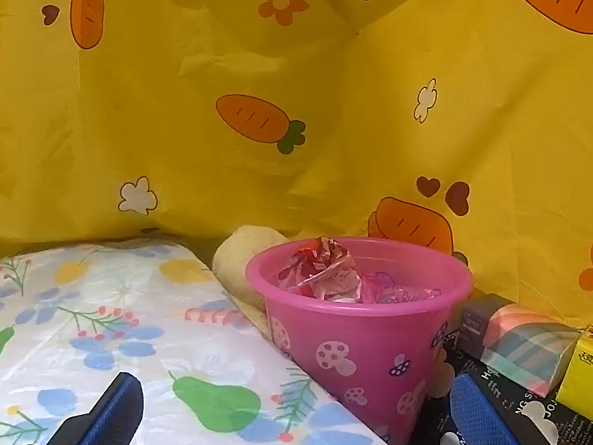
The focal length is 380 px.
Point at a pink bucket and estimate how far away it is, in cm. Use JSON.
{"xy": [373, 355], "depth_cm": 31.8}
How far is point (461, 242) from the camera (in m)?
0.52
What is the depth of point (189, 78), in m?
0.56
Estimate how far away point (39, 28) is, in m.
0.34
